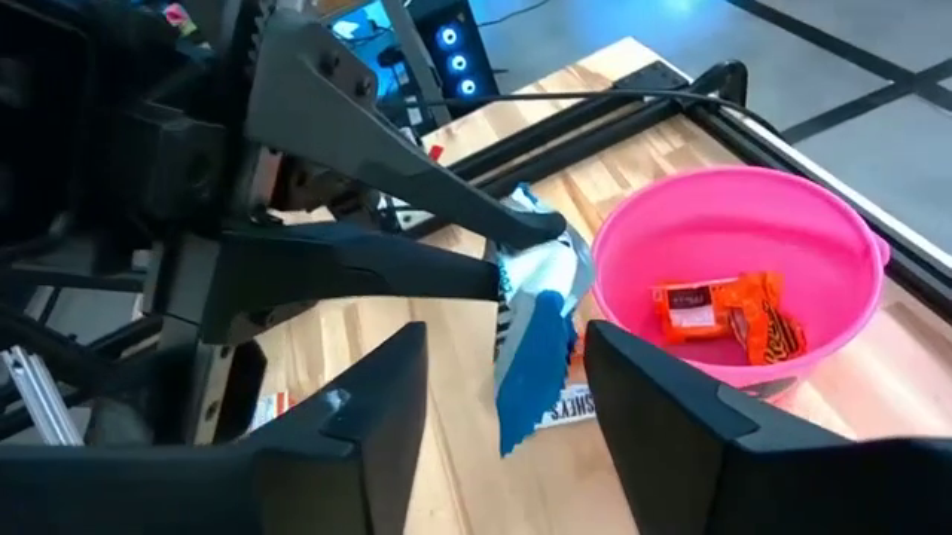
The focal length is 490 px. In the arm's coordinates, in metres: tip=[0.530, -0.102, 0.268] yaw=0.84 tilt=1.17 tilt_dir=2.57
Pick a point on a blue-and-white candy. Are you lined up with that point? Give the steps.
Blue-and-white candy: pixel (531, 335)
Where the gripper would land, going straight down: below the picture
Offset right in the picture ≈ 0.006 m
Offset up in the picture ≈ -0.008 m, ignoring height (the point only appears above the landing spot because of the viewpoint)
Picture right, in the arm's axes = (cos(yaw), sin(yaw)) = (cos(0.84), sin(0.84)) = (0.667, 0.745)
Picture up, in the arm's axes = (-sin(yaw), cos(yaw)) = (-0.745, 0.667)
Move = offset right × picture right + offset up × picture up = 0.006 × (0.667, 0.745) + (-0.008) × (-0.745, 0.667) = (0.010, -0.001) m
Target = tip + move = (0.530, -0.102) + (0.010, -0.001) = (0.540, -0.103) m
Distance to move = √(0.010² + (-0.001)²) = 0.010 m
Lined up (within 0.02 m)? 0.010 < 0.02, so yes
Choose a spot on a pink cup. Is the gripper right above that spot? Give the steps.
Pink cup: pixel (744, 260)
Where the gripper would land, going straight down: below the picture
Offset right in the picture ≈ 0.117 m
Offset up in the picture ≈ 0.180 m
Picture right, in the arm's axes = (cos(yaw), sin(yaw)) = (cos(0.84), sin(0.84)) = (0.667, 0.745)
Picture up, in the arm's axes = (-sin(yaw), cos(yaw)) = (-0.745, 0.667)
Move = offset right × picture right + offset up × picture up = 0.117 × (0.667, 0.745) + 0.180 × (-0.745, 0.667) = (-0.056, 0.207) m
Target = tip + move = (0.530, -0.102) + (-0.056, 0.207) = (0.474, 0.105) m
Distance to move = √((-0.056)² + 0.207²) = 0.214 m
Lined up (within 0.02 m)? 0.214 ≥ 0.02, so no
